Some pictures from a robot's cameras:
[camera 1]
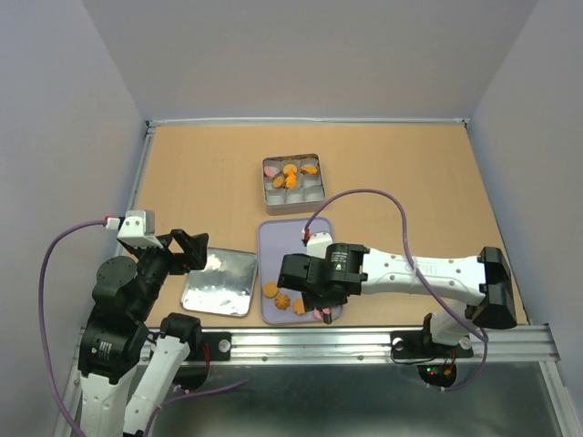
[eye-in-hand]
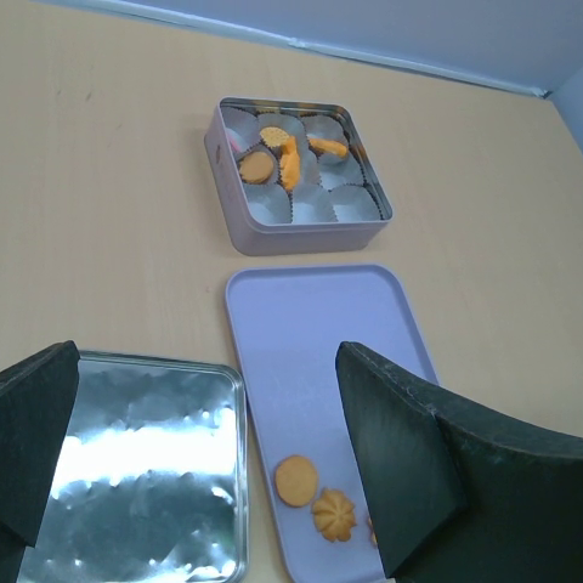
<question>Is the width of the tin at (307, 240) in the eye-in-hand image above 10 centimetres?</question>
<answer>Yep.</answer>
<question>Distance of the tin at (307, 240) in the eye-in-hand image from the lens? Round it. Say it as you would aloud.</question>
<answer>Fifty-two centimetres.</answer>
